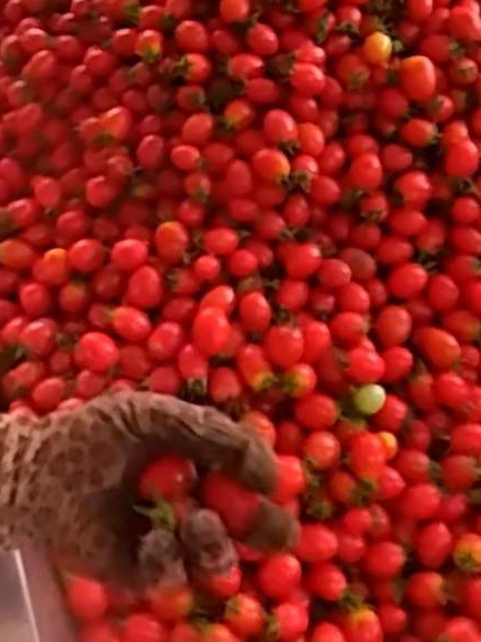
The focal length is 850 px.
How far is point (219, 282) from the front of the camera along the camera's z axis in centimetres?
62.5

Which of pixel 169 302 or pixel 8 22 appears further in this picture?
pixel 8 22

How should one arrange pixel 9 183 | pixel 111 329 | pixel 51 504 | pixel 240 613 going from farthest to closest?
pixel 9 183 > pixel 111 329 > pixel 240 613 > pixel 51 504

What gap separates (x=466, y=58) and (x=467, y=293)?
18.1 centimetres

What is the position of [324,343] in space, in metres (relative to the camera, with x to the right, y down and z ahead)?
(0.059, 0.015, 0.602)

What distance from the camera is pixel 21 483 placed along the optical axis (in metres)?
0.411

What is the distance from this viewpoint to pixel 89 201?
0.668 meters

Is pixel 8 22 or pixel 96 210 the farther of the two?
pixel 8 22

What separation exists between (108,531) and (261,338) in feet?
0.756

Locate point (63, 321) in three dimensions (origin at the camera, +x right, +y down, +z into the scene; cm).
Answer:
(-13.4, 0.0, 64.9)

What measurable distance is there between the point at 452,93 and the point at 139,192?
0.857 ft

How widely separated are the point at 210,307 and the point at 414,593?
230 mm

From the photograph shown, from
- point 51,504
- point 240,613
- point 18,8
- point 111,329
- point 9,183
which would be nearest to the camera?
point 51,504

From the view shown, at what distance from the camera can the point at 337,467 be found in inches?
23.76

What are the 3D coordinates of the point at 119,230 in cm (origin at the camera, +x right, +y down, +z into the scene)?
(-9.5, -7.1, 66.2)

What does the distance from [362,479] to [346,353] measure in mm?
87

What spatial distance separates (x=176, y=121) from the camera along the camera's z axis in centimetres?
65.4

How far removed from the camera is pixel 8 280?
67.4cm

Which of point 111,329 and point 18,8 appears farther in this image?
point 18,8

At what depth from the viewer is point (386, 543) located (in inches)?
23.71

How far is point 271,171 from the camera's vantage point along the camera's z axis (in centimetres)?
61.9

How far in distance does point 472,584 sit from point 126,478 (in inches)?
11.34

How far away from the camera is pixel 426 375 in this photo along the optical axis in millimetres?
634
